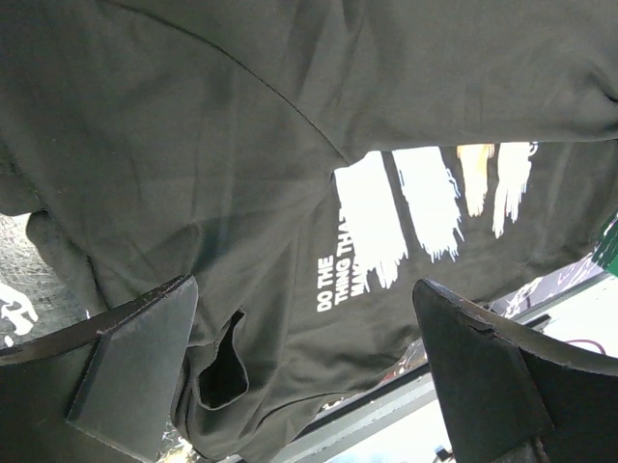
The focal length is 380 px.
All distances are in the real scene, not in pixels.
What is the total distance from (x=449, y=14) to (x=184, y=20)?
0.480 ft

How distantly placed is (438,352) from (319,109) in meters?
0.142

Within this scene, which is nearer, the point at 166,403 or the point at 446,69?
the point at 166,403

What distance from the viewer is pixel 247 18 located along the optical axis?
0.530 feet

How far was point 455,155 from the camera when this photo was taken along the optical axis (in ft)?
0.933

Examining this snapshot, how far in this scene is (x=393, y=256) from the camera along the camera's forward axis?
0.326 metres

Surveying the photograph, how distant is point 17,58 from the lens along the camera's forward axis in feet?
0.435

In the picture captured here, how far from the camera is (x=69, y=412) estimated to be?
7.3cm

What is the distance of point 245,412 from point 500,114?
0.994 ft

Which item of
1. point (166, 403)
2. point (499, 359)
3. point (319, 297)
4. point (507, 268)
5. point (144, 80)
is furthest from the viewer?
point (507, 268)

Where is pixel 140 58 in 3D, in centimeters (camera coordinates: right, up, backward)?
(-6.9, 7.2, -15.2)

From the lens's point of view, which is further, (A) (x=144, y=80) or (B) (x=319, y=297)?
(B) (x=319, y=297)

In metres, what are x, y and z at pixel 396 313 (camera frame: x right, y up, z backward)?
(0.089, -0.081, -0.392)

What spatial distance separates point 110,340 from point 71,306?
5.94 inches

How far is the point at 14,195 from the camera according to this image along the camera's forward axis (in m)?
0.160

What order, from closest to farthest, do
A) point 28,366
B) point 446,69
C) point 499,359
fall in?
point 28,366 < point 499,359 < point 446,69

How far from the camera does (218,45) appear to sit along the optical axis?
161mm

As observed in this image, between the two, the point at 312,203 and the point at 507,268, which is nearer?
the point at 312,203

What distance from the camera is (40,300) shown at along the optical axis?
19.6 cm

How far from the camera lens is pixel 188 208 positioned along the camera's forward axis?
20.1cm

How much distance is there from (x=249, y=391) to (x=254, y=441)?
12.3cm

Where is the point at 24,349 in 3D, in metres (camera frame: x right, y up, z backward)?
(-0.059, -0.024, -0.076)

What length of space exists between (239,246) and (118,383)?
0.129 meters
